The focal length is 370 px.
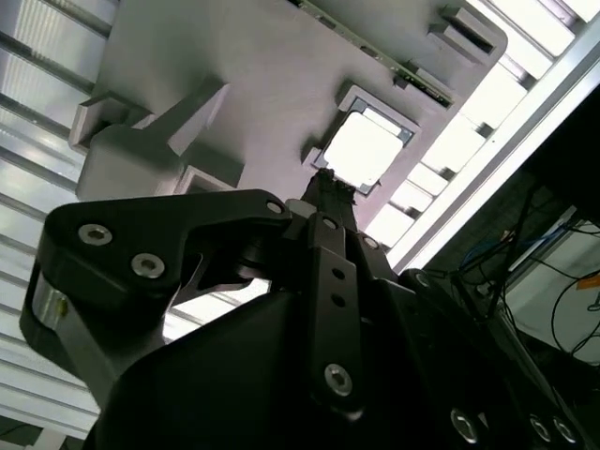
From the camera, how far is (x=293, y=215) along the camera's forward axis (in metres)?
0.129

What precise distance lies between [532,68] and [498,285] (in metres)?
0.976

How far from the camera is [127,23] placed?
226mm

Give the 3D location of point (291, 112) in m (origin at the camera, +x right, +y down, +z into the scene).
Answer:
(-0.005, -0.075, 0.253)

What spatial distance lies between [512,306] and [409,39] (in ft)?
4.353

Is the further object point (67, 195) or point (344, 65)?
point (67, 195)

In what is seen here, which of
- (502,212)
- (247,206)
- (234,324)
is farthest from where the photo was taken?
(502,212)

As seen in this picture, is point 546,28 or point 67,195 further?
point 67,195

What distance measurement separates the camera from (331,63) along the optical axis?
237 millimetres

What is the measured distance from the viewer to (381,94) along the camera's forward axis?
0.810 ft

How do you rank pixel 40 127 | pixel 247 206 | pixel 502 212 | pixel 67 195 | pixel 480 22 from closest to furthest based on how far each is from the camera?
1. pixel 247 206
2. pixel 480 22
3. pixel 40 127
4. pixel 67 195
5. pixel 502 212

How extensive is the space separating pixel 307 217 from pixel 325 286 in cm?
4.7

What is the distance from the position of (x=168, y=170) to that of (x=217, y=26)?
0.469 feet

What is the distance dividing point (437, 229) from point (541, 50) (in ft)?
0.470

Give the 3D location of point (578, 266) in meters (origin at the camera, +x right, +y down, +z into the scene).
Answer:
(0.924, 0.143, 1.211)

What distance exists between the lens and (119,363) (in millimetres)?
63

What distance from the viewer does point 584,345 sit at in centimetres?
140.3

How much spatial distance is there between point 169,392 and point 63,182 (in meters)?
0.287

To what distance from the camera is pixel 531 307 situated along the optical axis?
4.267 ft

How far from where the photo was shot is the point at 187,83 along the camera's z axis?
24.3 centimetres

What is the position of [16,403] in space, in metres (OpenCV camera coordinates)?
(-0.321, 0.205, 0.419)

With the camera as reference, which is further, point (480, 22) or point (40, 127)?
point (40, 127)

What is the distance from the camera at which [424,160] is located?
0.912 feet
